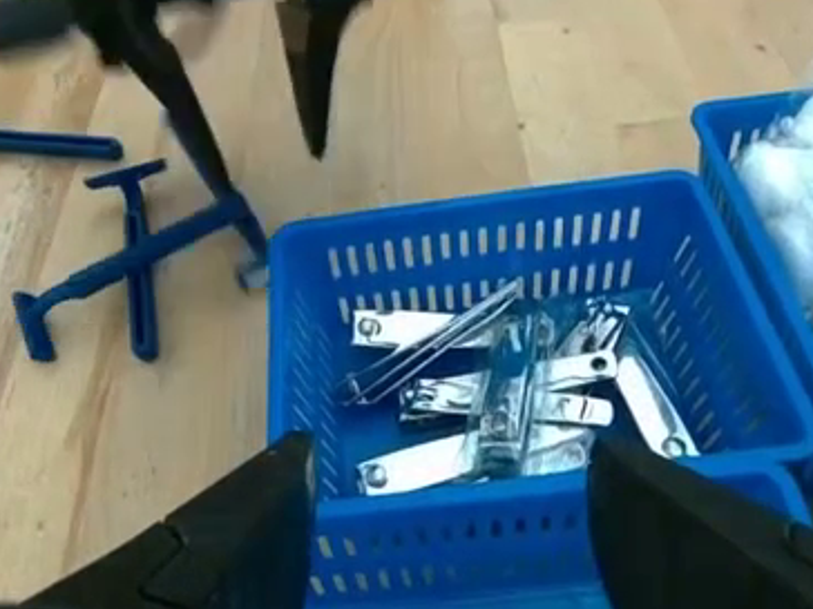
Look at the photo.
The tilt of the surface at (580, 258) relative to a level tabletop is 77°.
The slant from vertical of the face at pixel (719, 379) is 8°.
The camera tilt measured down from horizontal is 52°.
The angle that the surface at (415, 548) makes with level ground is 81°.
